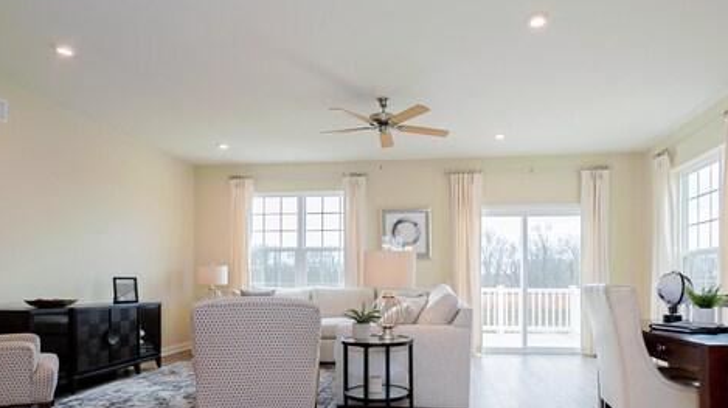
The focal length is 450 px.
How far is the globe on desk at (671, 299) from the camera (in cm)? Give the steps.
Edges: (678, 270), (663, 321)
Actual size ≈ 31.6 cm
Size in the image = √((678 - 663)² + (321 - 270)²) = 53 px
Depth = focal length · actual size / size in the image = 450 · 31.6 / 53 = 268.3 cm
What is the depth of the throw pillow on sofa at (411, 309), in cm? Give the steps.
Edges: (412, 296), (412, 324)
Actual size ≈ 23.5 cm
Size in the image = 324 - 296 = 28 px
Depth = focal length · actual size / size in the image = 450 · 23.5 / 28 = 377.7 cm
